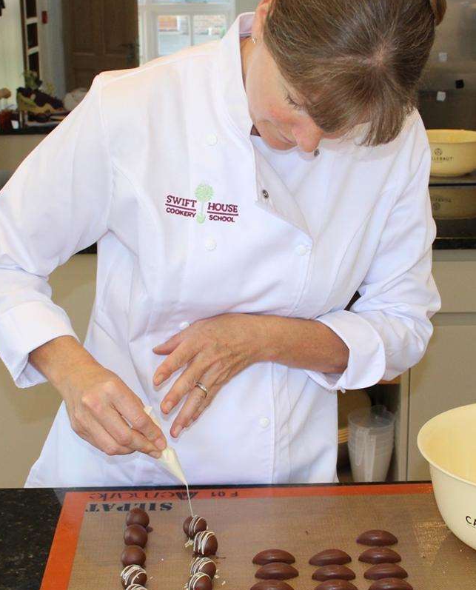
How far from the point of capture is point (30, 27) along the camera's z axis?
22.1 feet

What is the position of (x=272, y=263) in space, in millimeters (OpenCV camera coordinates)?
(45, -40, 1235)

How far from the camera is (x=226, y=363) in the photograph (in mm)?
1174

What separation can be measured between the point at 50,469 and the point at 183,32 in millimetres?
6457

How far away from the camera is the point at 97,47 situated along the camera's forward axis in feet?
24.1

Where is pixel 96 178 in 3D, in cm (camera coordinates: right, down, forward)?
(-18, -15, 121)

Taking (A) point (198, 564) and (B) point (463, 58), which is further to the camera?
(B) point (463, 58)

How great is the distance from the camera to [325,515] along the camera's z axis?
114 centimetres

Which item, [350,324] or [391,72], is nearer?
[391,72]

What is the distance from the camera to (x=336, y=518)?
1.13 m

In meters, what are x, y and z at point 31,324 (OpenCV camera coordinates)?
(-0.25, 0.04, 1.16)

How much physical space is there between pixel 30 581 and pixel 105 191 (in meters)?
0.49

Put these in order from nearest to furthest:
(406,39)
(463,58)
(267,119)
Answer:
(406,39)
(267,119)
(463,58)

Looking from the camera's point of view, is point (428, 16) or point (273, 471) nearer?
point (428, 16)

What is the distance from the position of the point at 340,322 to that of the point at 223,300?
0.16 meters

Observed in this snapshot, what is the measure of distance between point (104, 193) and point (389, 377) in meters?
0.46

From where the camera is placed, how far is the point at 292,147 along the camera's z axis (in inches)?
48.0

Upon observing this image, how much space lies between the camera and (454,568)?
104cm

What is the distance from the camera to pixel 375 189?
1268 mm

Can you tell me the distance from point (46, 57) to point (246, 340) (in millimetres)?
6372

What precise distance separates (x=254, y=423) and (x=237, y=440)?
32mm

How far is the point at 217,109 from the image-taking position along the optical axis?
47.5 inches

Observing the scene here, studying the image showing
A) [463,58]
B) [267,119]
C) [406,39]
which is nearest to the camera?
[406,39]
